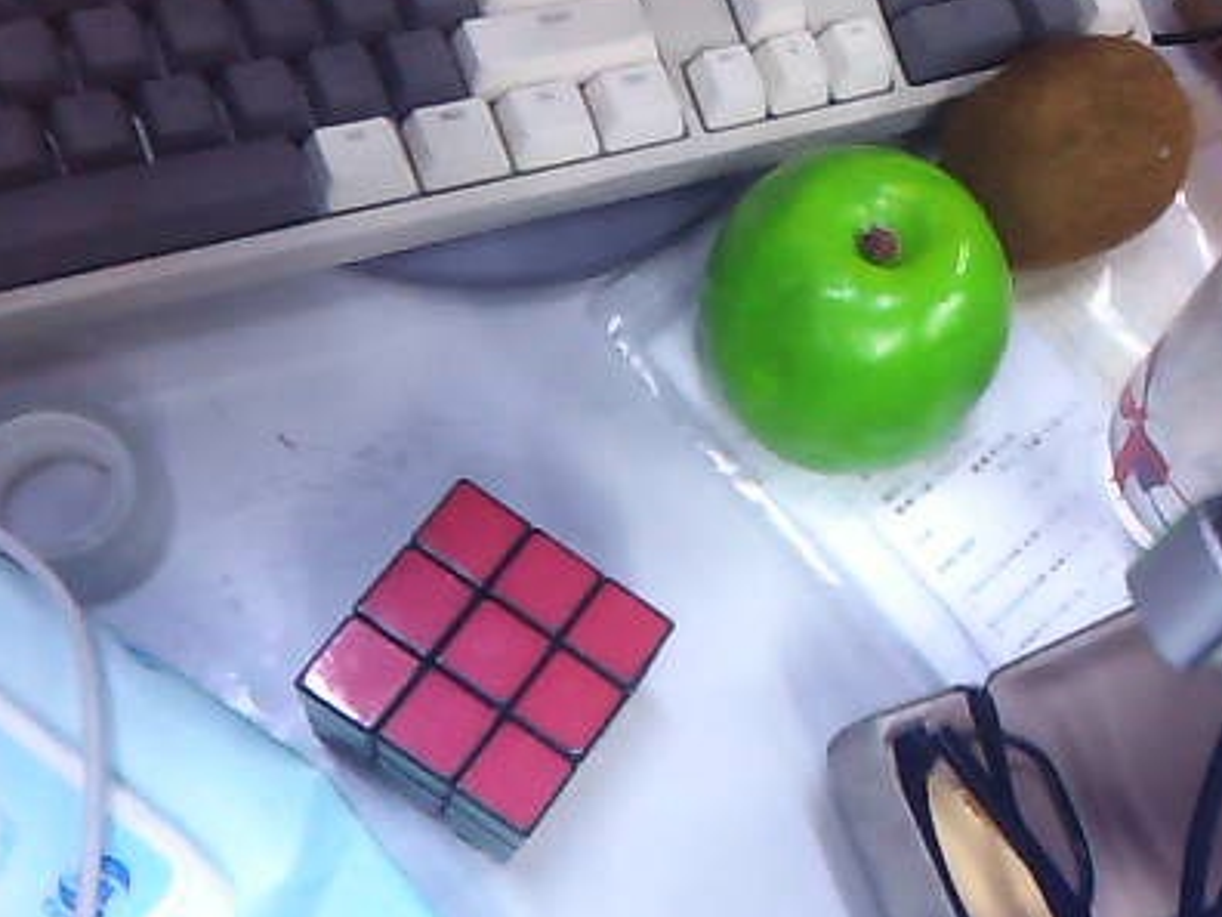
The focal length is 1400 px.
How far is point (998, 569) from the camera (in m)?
0.391
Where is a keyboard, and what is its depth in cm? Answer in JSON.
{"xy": [94, 87], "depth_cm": 32.4}
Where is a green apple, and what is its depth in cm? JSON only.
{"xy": [856, 297], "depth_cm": 32.9}
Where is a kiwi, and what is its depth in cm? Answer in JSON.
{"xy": [1069, 143], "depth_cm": 37.1}
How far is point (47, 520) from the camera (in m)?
0.329
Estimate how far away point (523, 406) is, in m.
0.375
